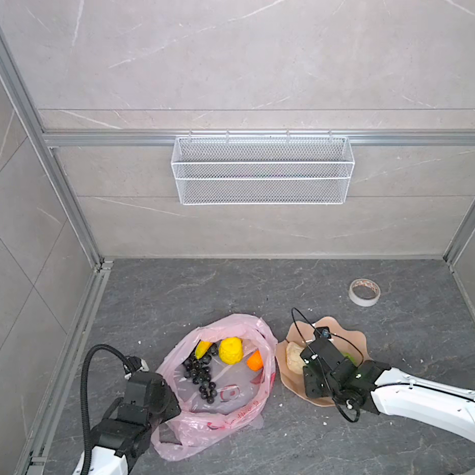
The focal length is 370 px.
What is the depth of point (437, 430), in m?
0.881
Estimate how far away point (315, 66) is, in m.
0.813
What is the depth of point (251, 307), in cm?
110.7
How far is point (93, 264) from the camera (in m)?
1.247
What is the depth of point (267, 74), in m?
0.827
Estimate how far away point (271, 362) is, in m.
0.863
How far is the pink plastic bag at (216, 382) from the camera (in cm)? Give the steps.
True size ~ 29.9 cm
Edges: (210, 446), (221, 318)
Size in the image = sqrt((221 - 210)**2 + (446 - 318)**2) = 128 px
Depth = focal length * true size / size in the image = 370 * 29.9 / 128 = 86.4 cm
